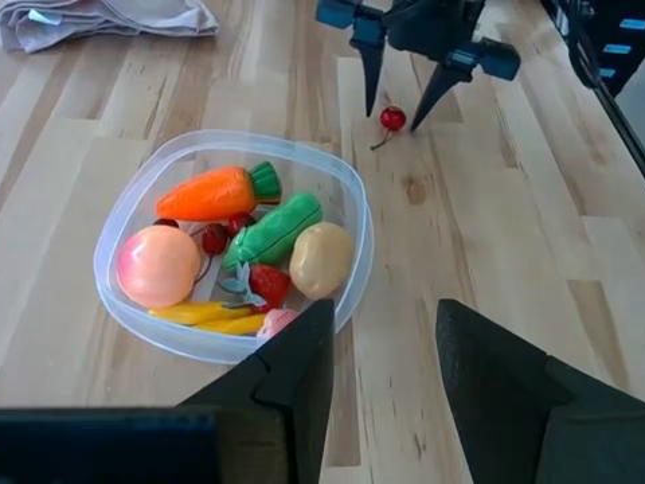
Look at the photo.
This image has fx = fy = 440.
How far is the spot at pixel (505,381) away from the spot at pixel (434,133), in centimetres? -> Approximately 41.3 cm.
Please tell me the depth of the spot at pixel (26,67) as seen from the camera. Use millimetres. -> The spot at pixel (26,67) sits about 452 mm away.
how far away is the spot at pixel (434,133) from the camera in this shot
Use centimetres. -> 44.8 cm, roughly.
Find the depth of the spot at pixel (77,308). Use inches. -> Close to 12.2 in.
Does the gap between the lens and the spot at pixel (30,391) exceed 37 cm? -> no
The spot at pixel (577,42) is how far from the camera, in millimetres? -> 554 mm from the camera.
